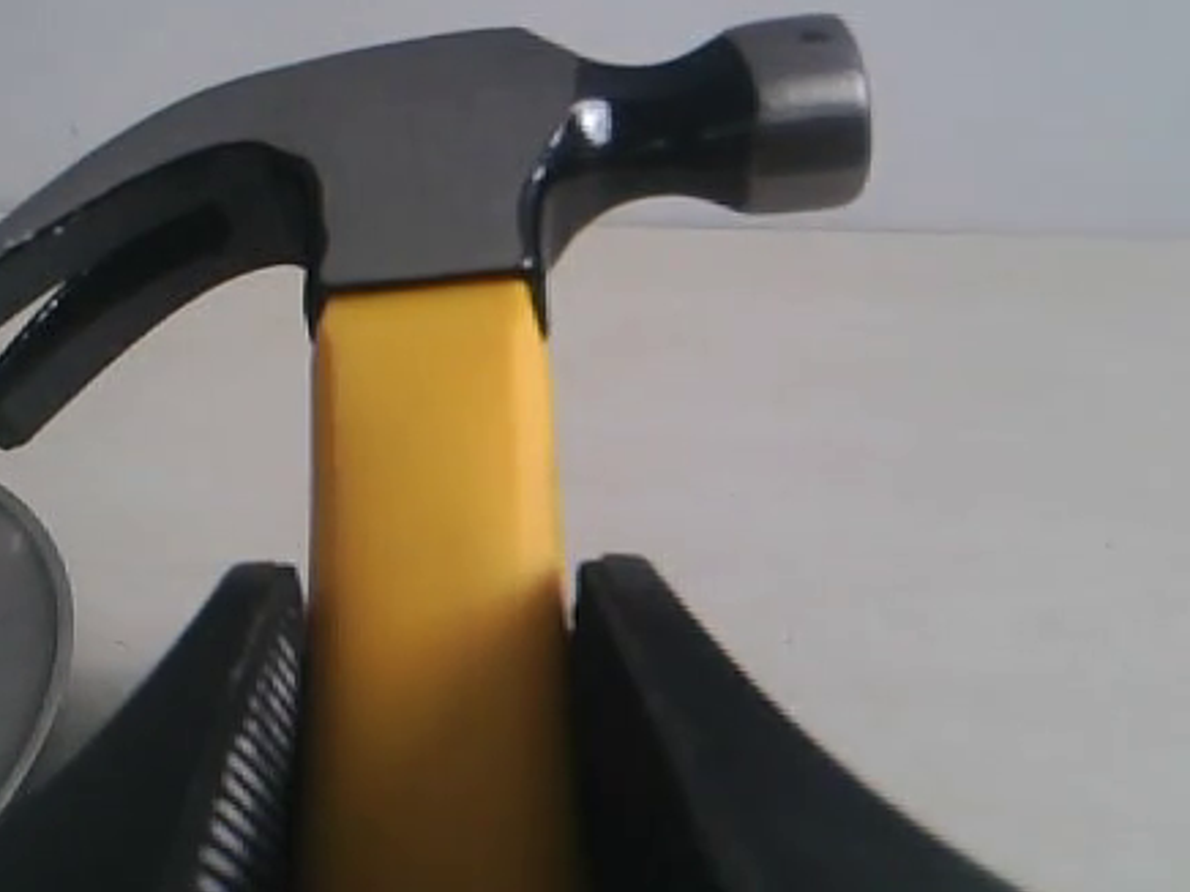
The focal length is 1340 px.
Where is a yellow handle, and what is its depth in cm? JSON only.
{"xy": [443, 882], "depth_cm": 8.8}
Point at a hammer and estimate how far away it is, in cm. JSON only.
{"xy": [418, 173], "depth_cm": 11.9}
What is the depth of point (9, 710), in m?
0.409
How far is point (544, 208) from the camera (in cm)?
12.0
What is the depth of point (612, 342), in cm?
53.9
